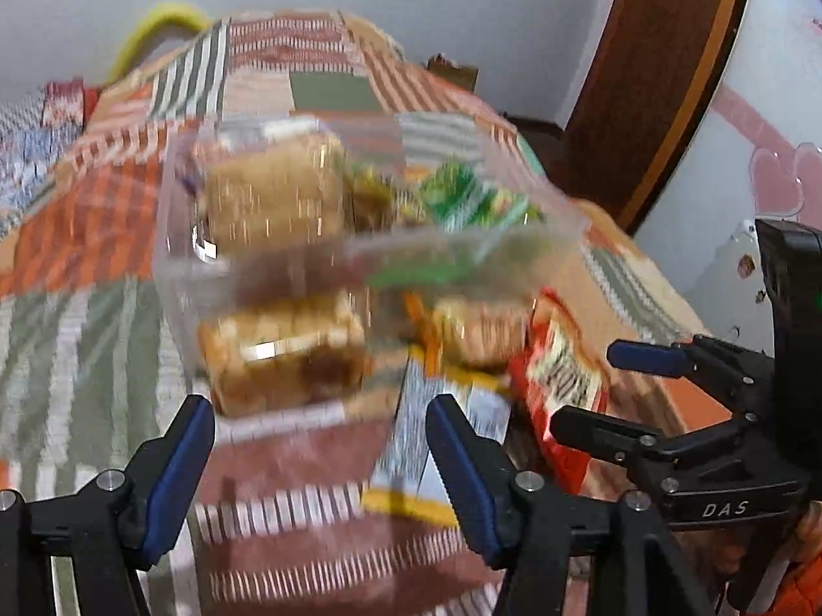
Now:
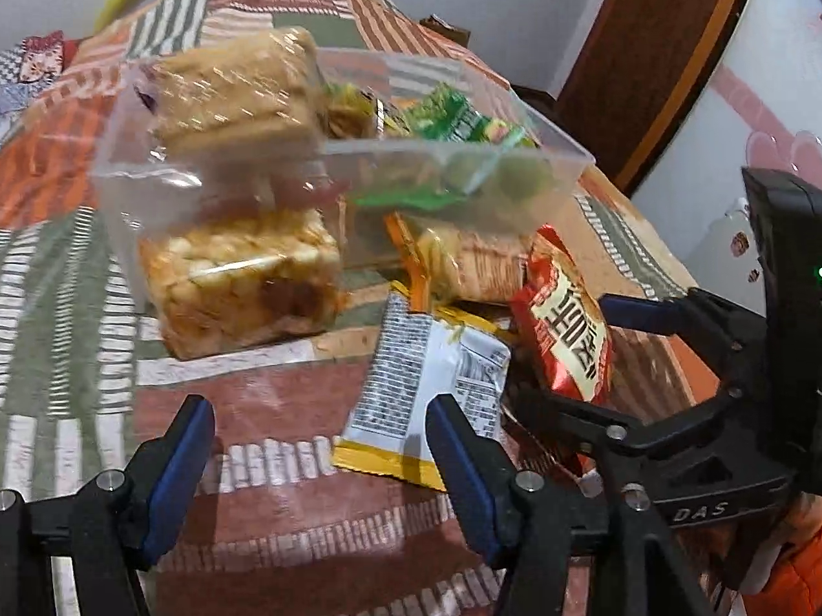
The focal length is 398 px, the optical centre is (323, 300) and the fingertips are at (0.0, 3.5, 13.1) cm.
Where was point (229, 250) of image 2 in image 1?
[272, 329]
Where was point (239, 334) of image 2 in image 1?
[280, 399]
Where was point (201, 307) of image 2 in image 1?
[250, 379]
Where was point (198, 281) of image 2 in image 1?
[247, 358]
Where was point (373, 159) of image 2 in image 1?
[392, 249]
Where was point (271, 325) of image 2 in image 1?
[307, 390]
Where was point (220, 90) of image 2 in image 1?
[262, 197]
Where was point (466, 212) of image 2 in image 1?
[475, 277]
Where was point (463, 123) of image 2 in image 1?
[471, 198]
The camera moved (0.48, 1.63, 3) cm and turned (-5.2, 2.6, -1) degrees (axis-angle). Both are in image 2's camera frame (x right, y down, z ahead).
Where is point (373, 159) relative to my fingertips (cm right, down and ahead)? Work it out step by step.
Same point in image 1: (392, 249)
Lens distortion: too large to triangulate
Depth ≈ 14.9 cm
Right of the camera ≈ 2.0 cm
Down from the camera ≈ -5.6 cm
Offset = (right, down, depth) - fingertips = (2.0, -5.6, 14.9) - (0.0, 3.5, 13.1) = (2.0, -9.1, 1.8) cm
Between the fingers? no
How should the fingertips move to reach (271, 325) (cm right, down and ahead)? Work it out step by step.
Same point in image 1: (307, 390)
Lens distortion: too large to triangulate
Depth ≈ 16.1 cm
Right of the camera = (x - centre x) · depth / focal length = (271 - 323) · 16.1 / 398 = -2.1 cm
Down from the camera = (y - centre y) · depth / focal length = (325 - 300) · 16.1 / 398 = 1.0 cm
Offset = (right, down, depth) - fingertips = (-2.1, 1.0, 16.1) - (0.0, 3.5, 13.1) = (-2.1, -2.5, 3.0) cm
Between the fingers? no
